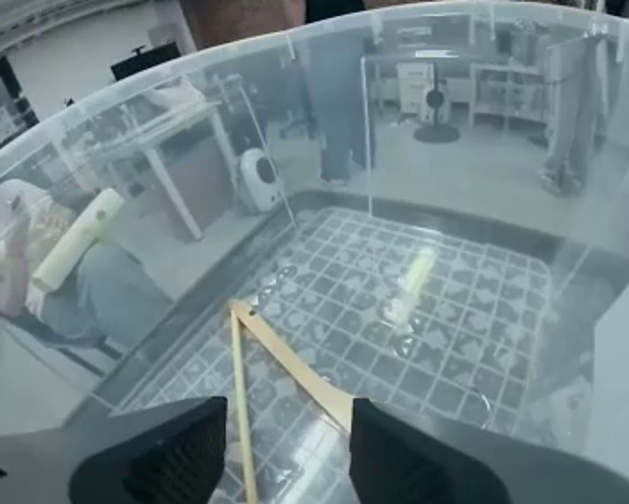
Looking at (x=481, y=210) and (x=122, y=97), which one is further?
(x=481, y=210)

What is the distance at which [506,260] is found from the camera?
0.322 meters

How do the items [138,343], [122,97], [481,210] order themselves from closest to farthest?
[122,97]
[138,343]
[481,210]

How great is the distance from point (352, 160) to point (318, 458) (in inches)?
15.51

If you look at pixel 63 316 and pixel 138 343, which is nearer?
pixel 63 316

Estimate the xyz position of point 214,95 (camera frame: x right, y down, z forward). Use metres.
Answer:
(-0.117, -0.188, 0.284)

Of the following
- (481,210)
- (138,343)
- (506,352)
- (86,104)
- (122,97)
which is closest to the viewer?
(86,104)

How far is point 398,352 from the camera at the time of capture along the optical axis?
0.899ft

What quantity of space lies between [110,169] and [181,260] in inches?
5.59

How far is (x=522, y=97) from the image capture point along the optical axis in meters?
0.224

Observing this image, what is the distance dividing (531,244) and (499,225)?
50 millimetres

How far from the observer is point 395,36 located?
0.266 meters

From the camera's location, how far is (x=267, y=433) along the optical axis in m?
0.237

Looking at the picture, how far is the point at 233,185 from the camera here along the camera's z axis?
0.352m

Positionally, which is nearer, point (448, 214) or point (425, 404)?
point (425, 404)

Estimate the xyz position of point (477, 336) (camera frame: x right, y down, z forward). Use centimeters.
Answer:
(18.0, 9.0, 26.4)

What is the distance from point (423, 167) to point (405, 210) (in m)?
0.078

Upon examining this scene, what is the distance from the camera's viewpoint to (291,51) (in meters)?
0.344

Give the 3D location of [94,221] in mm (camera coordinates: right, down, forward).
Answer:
(-218, -33, 219)

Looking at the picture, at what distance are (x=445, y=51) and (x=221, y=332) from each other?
1.449 ft

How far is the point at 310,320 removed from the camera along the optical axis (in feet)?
1.085

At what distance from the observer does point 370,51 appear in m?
0.293

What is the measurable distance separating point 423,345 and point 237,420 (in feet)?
0.711
